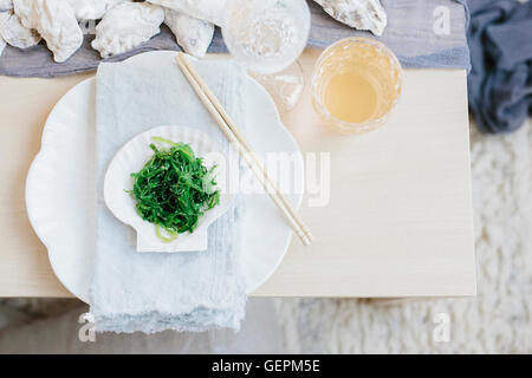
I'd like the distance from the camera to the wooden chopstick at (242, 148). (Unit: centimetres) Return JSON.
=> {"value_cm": 76.5}
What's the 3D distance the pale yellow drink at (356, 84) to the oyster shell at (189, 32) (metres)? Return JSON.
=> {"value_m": 0.174}
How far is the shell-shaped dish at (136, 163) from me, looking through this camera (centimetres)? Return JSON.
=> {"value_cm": 76.3}
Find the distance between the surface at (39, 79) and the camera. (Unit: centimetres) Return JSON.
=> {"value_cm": 81.3}
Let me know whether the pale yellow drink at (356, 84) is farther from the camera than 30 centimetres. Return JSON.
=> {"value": true}
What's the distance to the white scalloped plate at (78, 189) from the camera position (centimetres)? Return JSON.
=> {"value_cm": 77.8}
